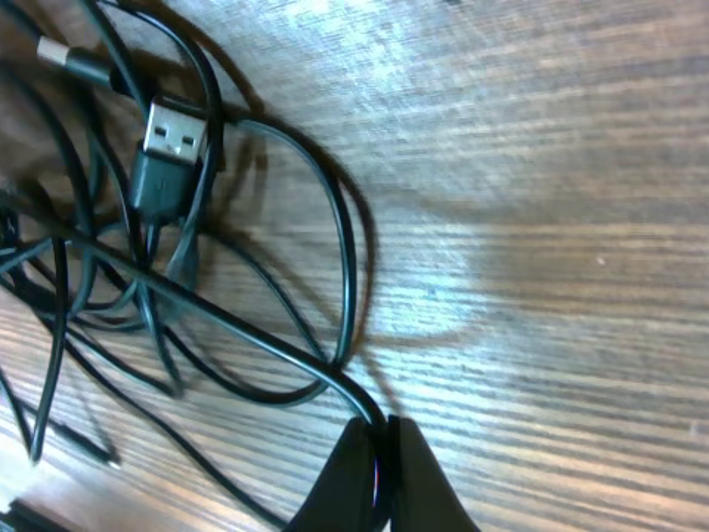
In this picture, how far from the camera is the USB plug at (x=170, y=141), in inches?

4.7 inches

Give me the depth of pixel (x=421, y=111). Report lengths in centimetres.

9.5 centimetres

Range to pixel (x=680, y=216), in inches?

3.1 inches

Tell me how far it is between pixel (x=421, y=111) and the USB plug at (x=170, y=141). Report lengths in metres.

0.063 metres

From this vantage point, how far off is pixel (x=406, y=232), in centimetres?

10.9 centimetres

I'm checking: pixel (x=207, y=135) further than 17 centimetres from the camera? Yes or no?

No

